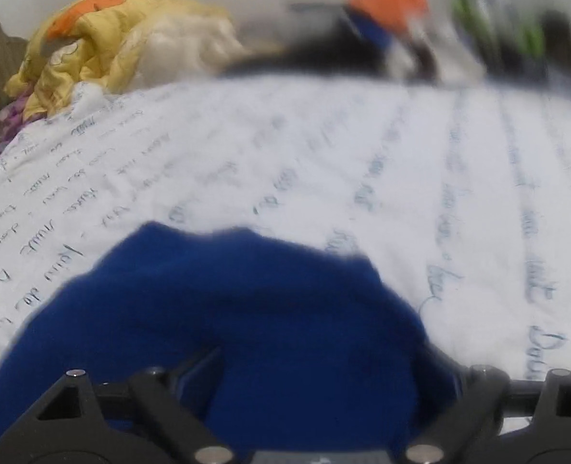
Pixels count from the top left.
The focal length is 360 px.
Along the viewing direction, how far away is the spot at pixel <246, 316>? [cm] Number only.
15.0

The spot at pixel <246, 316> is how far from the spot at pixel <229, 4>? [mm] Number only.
2116

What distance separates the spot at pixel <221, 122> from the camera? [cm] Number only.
41.7

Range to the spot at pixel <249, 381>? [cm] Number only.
12.9

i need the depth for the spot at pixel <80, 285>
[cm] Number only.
17.1

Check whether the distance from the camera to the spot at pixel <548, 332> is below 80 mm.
no

